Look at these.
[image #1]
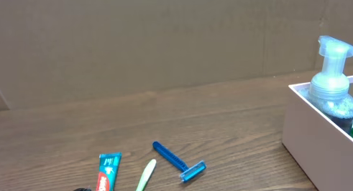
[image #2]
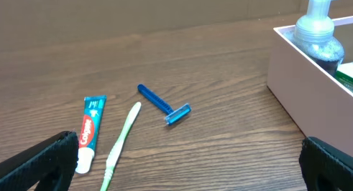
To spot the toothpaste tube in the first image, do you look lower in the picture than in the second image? yes
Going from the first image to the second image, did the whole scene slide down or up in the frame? up
